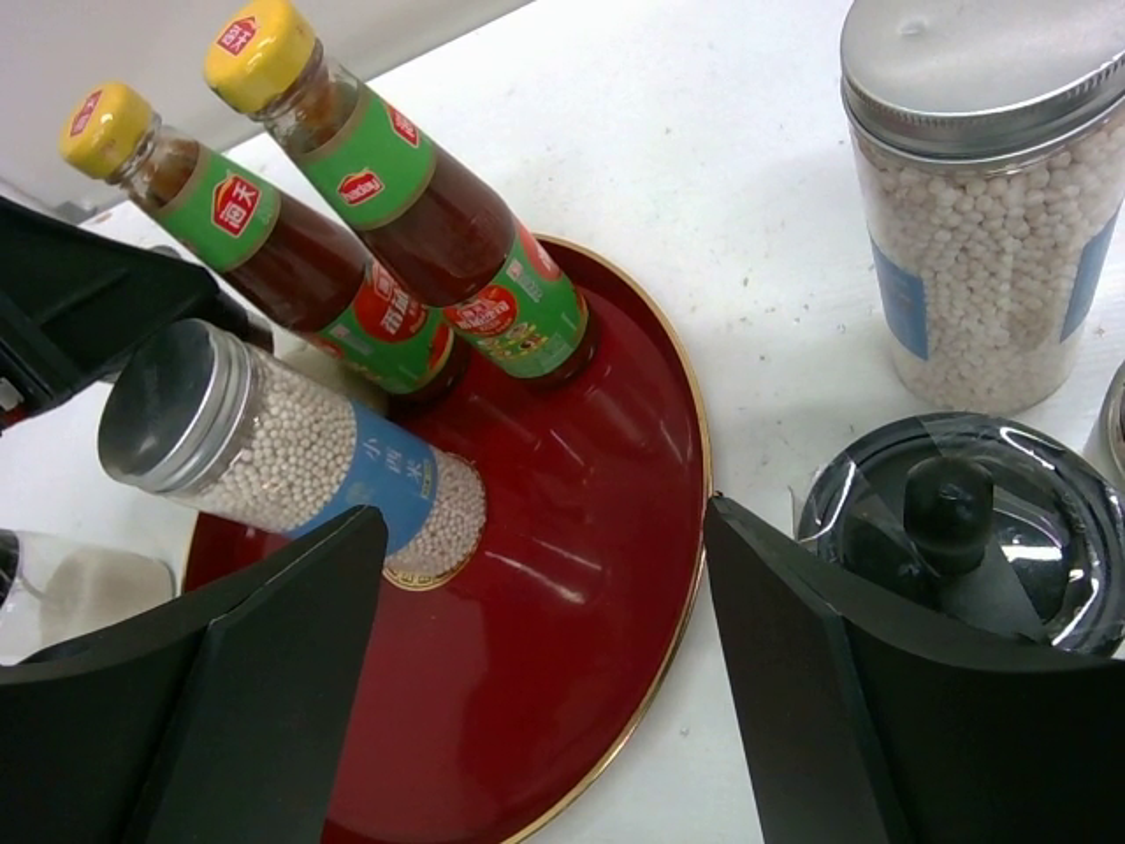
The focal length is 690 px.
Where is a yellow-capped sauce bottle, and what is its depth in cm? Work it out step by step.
Pixel: (431, 220)
Edges: (361, 238), (447, 153)
Span in pixels = √((447 − 361)² + (238 − 153)²) = 121 px
True span ≈ 4.2 cm
Distance = focal length × true span ÷ span in pixels = 690 × 4.2 ÷ 121 = 24.0 cm
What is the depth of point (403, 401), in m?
0.371
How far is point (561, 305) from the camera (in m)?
0.301
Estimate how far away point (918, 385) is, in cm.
25.0
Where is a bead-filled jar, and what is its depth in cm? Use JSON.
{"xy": [213, 426], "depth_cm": 20.7}
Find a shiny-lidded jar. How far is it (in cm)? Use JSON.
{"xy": [987, 113], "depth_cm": 12.9}
